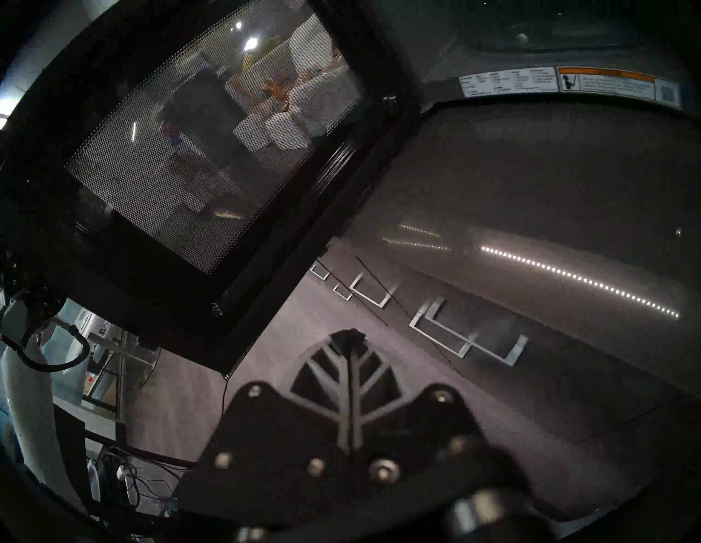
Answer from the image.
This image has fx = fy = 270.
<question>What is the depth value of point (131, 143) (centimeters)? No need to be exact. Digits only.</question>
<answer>19</answer>
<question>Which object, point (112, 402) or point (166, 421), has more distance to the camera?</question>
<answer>point (112, 402)</answer>
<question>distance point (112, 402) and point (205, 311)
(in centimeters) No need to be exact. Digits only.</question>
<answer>360</answer>
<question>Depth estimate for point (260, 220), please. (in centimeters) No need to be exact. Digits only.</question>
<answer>27</answer>
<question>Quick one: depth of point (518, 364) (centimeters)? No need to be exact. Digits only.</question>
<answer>24</answer>
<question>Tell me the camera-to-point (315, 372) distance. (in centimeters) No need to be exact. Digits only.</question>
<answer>9</answer>
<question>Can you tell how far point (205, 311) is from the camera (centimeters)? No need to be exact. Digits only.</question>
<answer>24</answer>
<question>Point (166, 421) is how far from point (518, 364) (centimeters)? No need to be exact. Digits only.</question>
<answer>250</answer>
